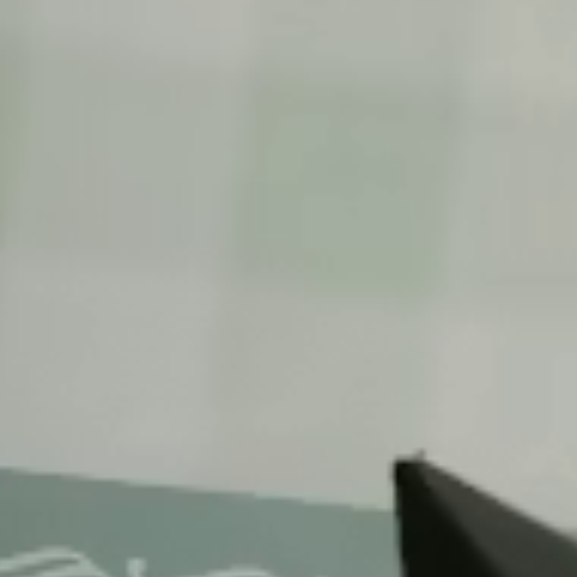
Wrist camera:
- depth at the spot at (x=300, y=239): 271 mm
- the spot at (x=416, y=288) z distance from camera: 276 mm
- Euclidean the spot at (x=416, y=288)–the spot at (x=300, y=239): 25 mm
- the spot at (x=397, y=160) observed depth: 271 mm
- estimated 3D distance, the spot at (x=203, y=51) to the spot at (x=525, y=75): 62 mm
